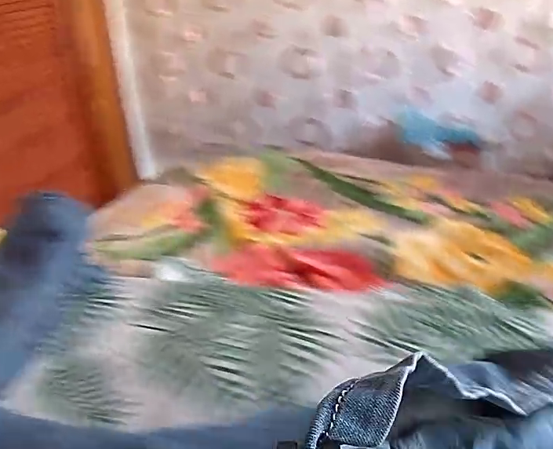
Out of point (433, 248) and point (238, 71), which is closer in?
point (433, 248)

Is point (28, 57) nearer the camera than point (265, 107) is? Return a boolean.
True

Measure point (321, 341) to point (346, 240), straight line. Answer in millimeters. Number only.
758

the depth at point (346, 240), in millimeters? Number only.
1141

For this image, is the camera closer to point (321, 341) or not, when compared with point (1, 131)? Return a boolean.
True

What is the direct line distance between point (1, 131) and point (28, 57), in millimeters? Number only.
223

